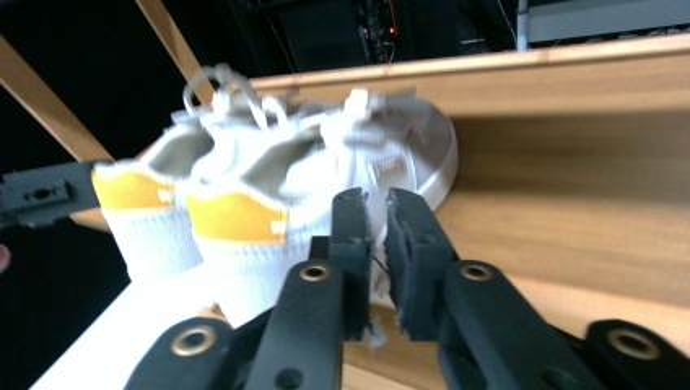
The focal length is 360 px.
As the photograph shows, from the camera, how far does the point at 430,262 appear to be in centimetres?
7.7

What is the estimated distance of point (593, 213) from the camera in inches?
5.86

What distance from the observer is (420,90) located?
0.910 ft

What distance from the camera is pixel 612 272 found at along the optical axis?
127 mm

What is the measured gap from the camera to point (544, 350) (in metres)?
0.054

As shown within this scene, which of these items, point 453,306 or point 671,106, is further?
point 671,106

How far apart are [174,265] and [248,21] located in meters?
1.391

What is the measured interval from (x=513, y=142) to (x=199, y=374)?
196 mm

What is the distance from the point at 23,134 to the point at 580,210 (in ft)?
3.844

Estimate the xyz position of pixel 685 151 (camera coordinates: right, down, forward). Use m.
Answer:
(0.153, -0.019, 0.158)

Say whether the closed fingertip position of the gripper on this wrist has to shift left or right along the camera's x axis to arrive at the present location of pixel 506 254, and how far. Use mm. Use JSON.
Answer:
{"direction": "right", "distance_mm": 59}

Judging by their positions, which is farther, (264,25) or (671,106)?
(264,25)

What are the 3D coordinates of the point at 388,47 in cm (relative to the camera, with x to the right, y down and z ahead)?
(22.7, -76.1, 182.9)

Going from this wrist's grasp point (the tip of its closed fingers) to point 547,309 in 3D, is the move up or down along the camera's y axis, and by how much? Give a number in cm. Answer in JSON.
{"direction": "down", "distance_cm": 3.4}

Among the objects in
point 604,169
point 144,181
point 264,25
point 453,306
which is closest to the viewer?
point 453,306

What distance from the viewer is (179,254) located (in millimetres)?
144

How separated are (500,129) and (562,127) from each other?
0.105 feet

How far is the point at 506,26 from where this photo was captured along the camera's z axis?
5.532 ft

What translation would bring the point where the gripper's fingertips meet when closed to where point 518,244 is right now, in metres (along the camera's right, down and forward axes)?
(0.064, 0.015, 0.036)

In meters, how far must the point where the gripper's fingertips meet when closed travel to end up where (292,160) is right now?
0.048

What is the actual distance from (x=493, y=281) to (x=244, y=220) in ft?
0.259

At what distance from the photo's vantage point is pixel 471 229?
162 millimetres

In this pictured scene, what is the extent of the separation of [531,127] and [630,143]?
0.047 m

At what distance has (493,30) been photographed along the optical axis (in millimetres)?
1821

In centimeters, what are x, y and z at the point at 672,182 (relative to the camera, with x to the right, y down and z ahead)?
(13.8, -0.5, 14.8)

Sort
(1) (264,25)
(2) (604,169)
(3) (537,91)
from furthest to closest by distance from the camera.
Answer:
1. (1) (264,25)
2. (3) (537,91)
3. (2) (604,169)

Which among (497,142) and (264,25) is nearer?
(497,142)
